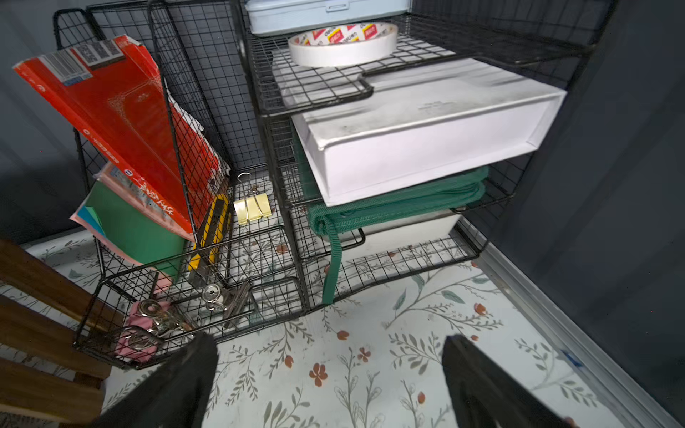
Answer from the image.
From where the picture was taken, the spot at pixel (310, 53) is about 17.4cm away.
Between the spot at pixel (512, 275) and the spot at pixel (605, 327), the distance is 8.0cm.
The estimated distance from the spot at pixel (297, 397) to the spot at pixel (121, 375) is 18.4cm.
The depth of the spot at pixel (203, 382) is 8.8cm.
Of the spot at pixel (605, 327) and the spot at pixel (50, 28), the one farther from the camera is the spot at pixel (50, 28).
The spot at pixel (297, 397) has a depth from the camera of 22.2cm.
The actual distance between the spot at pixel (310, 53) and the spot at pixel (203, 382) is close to 18.8cm.
